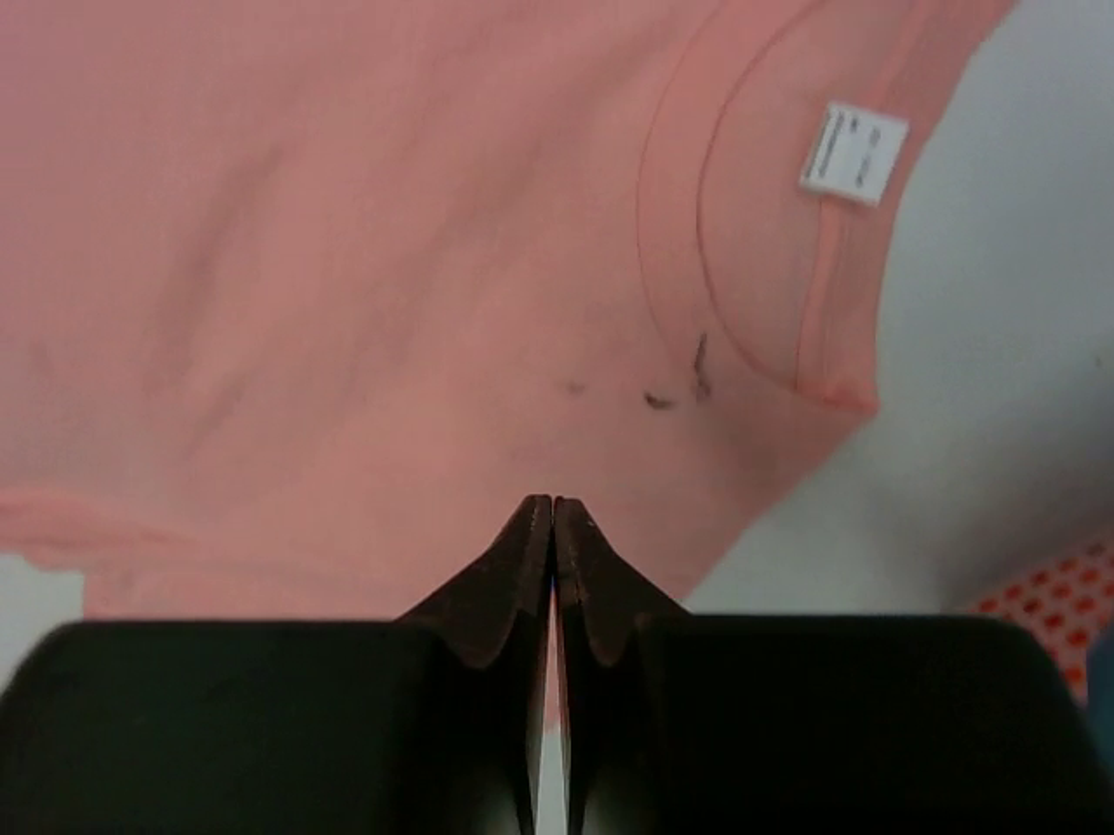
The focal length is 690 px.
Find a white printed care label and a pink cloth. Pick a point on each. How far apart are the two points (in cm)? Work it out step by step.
White printed care label: at (853, 160), depth: about 23.0 cm
Pink cloth: at (373, 270), depth: about 24.3 cm
Offset in the image plane: about 16.9 cm
Depth offset = 24.3 - 23.0 = 1.3 cm
Total distance = sqrt(offset in the image plane^2 + depth offset^2) = sqrt(16.9^2 + 1.3^2) = 16.9 cm
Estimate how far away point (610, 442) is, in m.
0.26
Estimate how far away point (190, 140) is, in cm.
23.1
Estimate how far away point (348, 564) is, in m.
0.28
